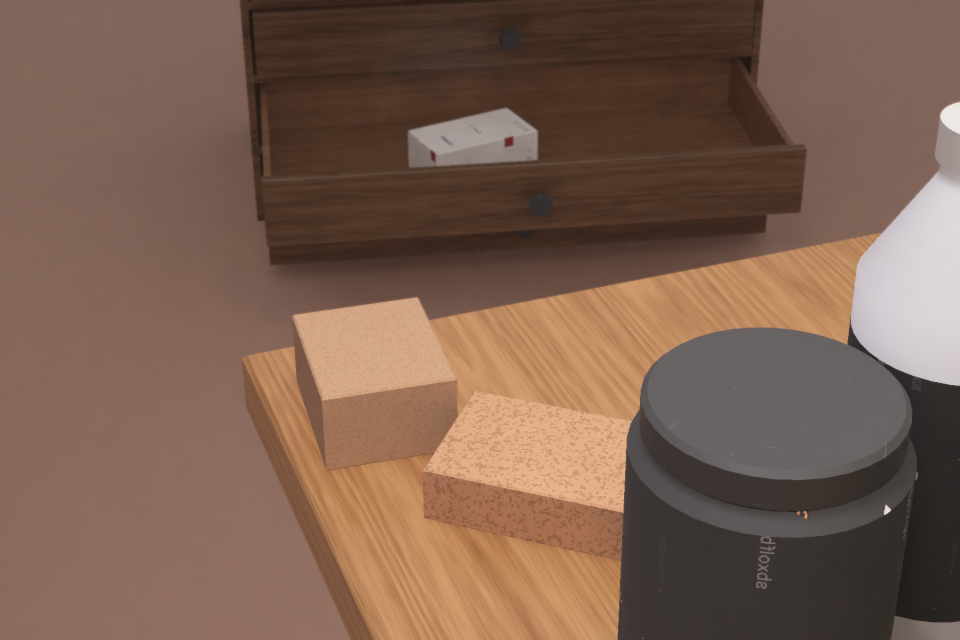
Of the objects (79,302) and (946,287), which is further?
(79,302)

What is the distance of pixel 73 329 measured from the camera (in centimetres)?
207.5

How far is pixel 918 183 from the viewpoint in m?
2.386

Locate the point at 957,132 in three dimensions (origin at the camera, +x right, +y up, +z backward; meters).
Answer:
(0.144, 0.056, -0.529)

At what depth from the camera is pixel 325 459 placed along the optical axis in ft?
2.272

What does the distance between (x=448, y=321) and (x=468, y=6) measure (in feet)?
4.705

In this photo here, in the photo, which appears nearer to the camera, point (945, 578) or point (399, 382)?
point (945, 578)

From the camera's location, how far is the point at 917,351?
54.6 cm

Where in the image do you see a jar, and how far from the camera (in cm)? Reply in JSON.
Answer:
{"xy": [765, 492], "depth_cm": 50.4}

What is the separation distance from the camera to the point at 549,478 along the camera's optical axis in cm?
65.1

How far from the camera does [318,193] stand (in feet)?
6.539

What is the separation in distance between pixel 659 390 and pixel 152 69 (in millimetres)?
2306

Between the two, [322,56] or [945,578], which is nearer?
[945,578]

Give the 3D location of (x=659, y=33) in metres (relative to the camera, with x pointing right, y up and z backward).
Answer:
(0.227, 0.362, -2.224)

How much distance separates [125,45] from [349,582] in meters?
2.302

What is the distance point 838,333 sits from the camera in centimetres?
78.2

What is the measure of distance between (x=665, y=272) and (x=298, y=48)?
0.532m

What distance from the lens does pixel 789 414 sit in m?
0.525
